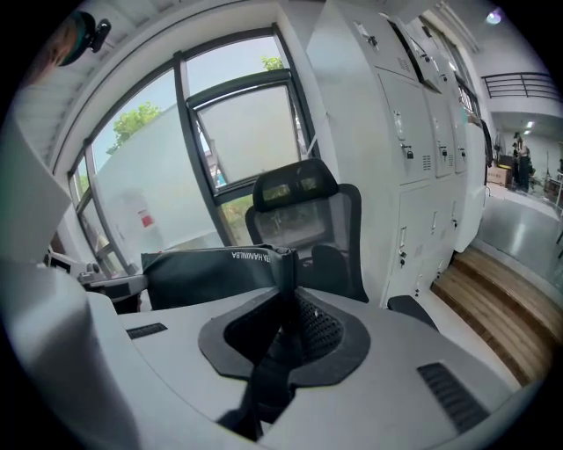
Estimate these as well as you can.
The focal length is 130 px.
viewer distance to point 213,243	111 centimeters.
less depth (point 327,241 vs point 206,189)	Point 327,241.
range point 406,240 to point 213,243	135 centimeters.
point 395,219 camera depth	40 centimeters.
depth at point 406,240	43 centimeters.
